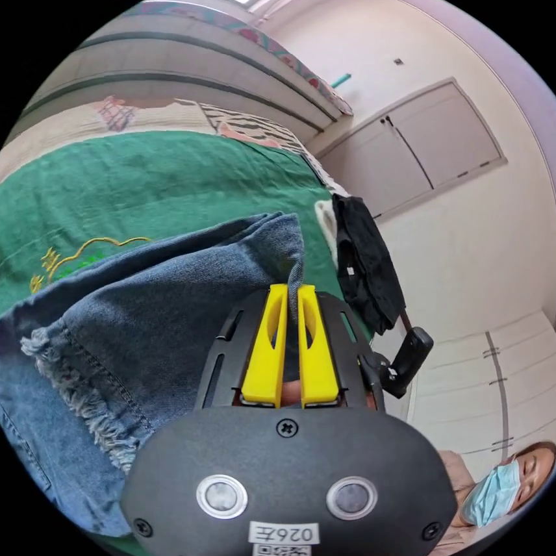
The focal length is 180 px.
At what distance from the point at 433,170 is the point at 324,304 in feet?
8.007

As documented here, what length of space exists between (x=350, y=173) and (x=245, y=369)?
244.7 cm

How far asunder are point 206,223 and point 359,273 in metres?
0.467

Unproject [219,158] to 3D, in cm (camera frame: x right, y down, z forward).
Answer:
(-13.5, -27.0, 35.8)

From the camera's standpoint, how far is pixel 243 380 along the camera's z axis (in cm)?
6.6

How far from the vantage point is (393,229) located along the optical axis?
1.942 metres

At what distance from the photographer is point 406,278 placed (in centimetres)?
206.5

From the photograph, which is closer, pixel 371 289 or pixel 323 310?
pixel 323 310

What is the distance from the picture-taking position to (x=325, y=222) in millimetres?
544

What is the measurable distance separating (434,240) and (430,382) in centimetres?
207.4

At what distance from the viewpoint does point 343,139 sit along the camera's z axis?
1751 millimetres

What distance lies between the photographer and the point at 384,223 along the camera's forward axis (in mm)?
1982

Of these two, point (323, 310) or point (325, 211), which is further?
point (325, 211)

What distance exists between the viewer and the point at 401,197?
5.696ft

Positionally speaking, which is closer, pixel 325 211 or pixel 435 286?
pixel 325 211

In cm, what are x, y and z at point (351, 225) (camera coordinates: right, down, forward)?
(23.4, -17.4, 55.2)

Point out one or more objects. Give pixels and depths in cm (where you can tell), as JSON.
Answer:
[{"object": "black garment", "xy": [366, 266], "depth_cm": 54.7}, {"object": "green bed cover", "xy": [141, 178]}, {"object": "blue jeans", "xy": [148, 308]}]

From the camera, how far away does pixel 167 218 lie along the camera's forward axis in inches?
10.11
